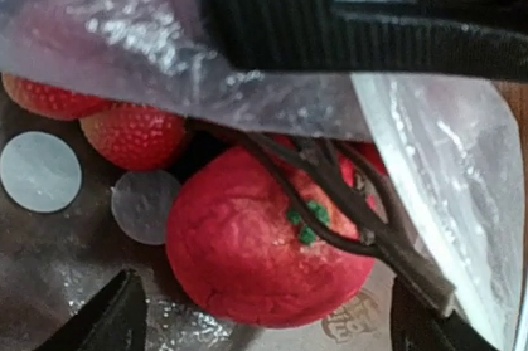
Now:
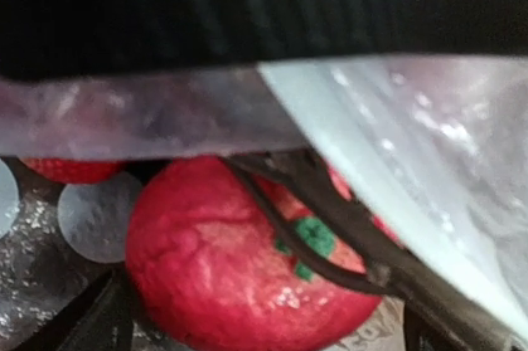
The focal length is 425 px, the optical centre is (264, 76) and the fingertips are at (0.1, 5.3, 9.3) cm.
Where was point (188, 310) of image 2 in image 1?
[217, 263]
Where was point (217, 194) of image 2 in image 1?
[248, 179]
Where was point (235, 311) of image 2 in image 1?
[253, 263]
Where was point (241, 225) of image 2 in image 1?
[263, 202]
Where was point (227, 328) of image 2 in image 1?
[245, 279]
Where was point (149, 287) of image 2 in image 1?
[187, 251]
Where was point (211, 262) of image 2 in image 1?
[239, 225]
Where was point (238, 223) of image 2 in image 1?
[261, 200]
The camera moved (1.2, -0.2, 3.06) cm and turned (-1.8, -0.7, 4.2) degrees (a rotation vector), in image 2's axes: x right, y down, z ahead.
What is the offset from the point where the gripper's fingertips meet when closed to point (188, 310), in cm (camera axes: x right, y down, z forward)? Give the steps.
In image 1: (217, 263)
Lens distortion: too large to triangulate
Depth by eye ~ 7.9 cm
Right of the camera ~ -1.6 cm
Down from the camera ~ 4.9 cm
Offset = (right, down, depth) - fingertips = (-1.6, 4.9, 7.9) - (0.1, 5.3, 9.3) = (-1.7, -0.4, -1.4) cm
If I closed now, would that point be between the fingertips? yes
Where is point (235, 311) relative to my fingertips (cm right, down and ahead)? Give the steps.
In image 1: (253, 263)
Lens distortion: too large to triangulate
Depth by eye ~ 7.8 cm
Right of the camera ~ -0.6 cm
Down from the camera ~ 4.8 cm
Offset = (right, down, depth) - fingertips = (-0.6, 4.8, 7.8) - (0.1, 5.3, 9.3) = (-0.7, -0.5, -1.5) cm
If I closed now, would that point be between the fingertips? maybe
